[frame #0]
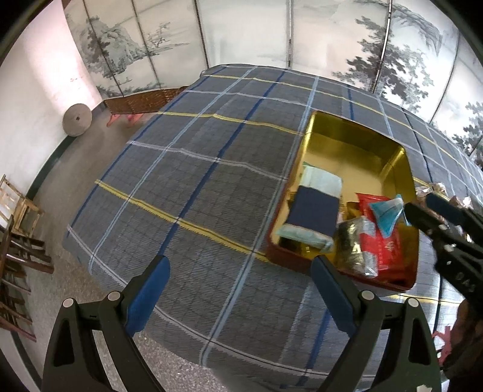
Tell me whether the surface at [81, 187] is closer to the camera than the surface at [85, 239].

no

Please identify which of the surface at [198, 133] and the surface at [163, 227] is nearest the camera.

Should be the surface at [163, 227].

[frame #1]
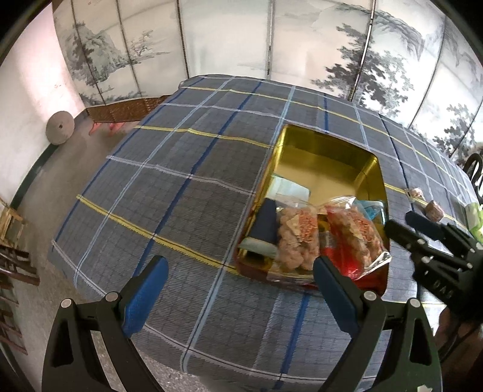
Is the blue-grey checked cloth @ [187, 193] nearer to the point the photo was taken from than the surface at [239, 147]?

yes

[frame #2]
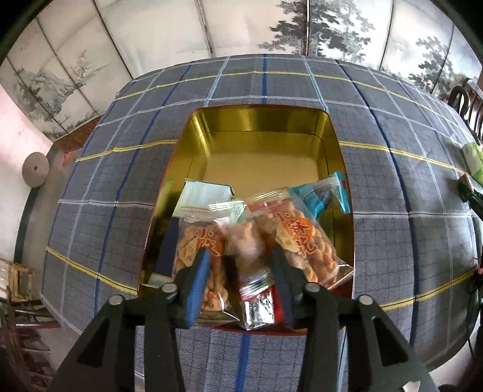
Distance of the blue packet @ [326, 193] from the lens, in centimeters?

The depth is 14.3 centimetres.

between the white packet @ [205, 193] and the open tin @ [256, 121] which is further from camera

That would be the open tin.

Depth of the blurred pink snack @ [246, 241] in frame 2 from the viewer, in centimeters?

12.9 centimetres, roughly.

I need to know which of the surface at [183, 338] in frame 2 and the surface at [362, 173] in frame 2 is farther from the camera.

The surface at [362, 173] in frame 2 is deeper.

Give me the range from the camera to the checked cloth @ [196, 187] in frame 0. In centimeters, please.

The checked cloth @ [196, 187] in frame 0 sits about 25.2 centimetres away.

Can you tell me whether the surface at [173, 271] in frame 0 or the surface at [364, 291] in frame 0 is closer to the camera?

The nearer one is the surface at [364, 291] in frame 0.

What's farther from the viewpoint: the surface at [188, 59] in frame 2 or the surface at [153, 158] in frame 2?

the surface at [188, 59] in frame 2

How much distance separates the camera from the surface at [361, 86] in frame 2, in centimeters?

It's 29.0 centimetres away.

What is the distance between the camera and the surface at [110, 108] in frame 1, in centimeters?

Somewhere near 126.9 centimetres.

